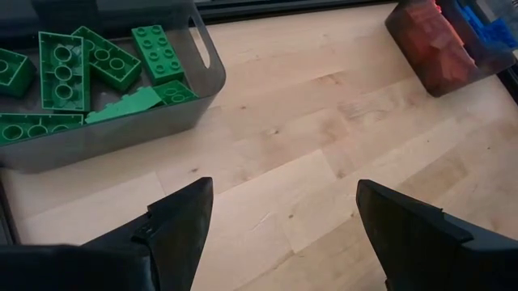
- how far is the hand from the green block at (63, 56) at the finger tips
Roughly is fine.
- 10 inches
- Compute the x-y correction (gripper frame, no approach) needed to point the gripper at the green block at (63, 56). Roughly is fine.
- left 7 inches and up 2 inches
